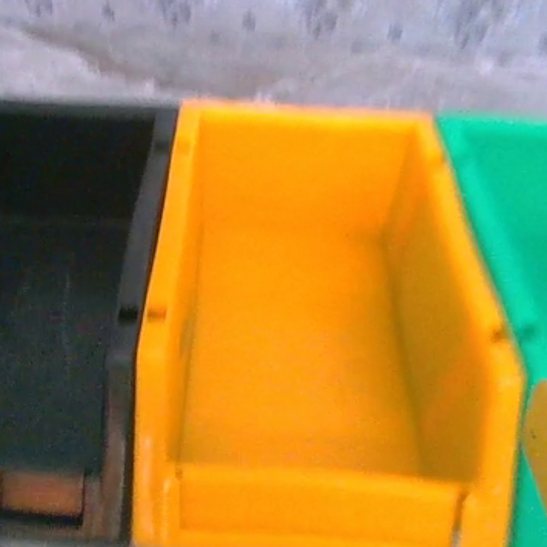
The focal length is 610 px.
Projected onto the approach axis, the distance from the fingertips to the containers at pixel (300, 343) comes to 155mm.
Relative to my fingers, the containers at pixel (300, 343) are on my right.
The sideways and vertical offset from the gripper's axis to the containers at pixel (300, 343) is 37mm right and 116mm down.
